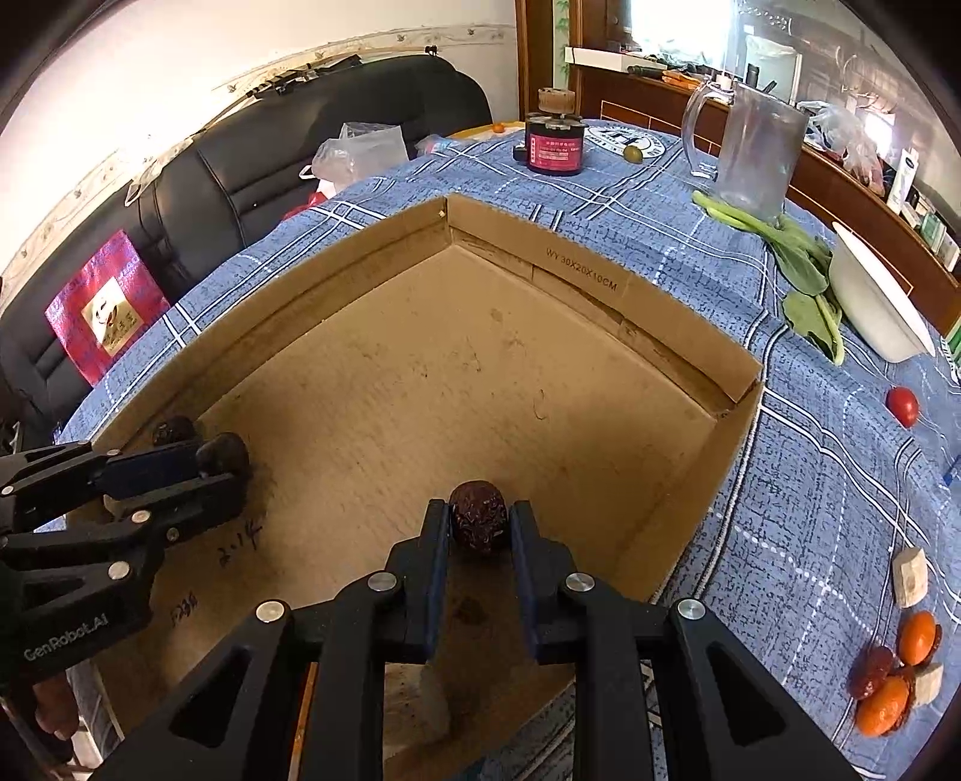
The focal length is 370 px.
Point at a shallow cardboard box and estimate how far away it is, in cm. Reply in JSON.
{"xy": [679, 523], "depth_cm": 10.3}
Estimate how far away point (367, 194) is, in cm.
26.7
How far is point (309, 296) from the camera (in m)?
0.183
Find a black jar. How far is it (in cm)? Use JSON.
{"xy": [554, 148], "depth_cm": 27.1}
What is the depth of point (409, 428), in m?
0.153
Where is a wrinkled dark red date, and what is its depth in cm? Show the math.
Location: (479, 521)
Endpoints: (475, 480), (483, 557)
Apparent size = √((483 - 475)² + (557 - 480)²) = 77 px
Actual size ≈ 2.6 cm
Depth = focal length · actual size / apparent size = 370 · 2.6 / 77 = 12.5 cm
